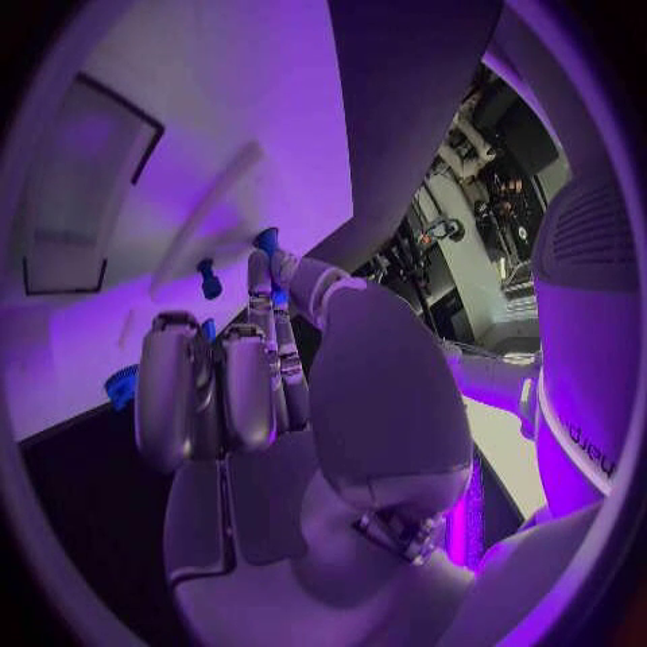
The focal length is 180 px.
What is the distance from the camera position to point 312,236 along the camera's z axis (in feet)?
0.670

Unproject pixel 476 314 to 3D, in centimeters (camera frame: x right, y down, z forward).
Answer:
(260.5, -10.4, 236.9)

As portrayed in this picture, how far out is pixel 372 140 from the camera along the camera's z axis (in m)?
0.118

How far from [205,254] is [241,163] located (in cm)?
5.9

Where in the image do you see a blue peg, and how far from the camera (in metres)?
(210, 281), 0.112 metres

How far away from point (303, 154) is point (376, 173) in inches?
4.33

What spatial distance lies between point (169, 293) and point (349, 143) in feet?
0.537

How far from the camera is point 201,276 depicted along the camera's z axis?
12.5 centimetres

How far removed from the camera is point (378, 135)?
0.114 meters

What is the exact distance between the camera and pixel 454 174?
192.4 centimetres

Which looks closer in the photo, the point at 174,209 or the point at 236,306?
the point at 174,209

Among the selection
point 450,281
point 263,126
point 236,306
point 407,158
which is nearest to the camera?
point 263,126

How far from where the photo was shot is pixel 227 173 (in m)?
0.074

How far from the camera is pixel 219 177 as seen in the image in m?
0.073

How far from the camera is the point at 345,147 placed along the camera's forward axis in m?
0.110

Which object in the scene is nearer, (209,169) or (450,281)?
(209,169)

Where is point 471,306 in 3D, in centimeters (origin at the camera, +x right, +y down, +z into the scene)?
(249.5, -21.0, 239.3)

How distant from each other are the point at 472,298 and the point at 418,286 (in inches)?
110.07
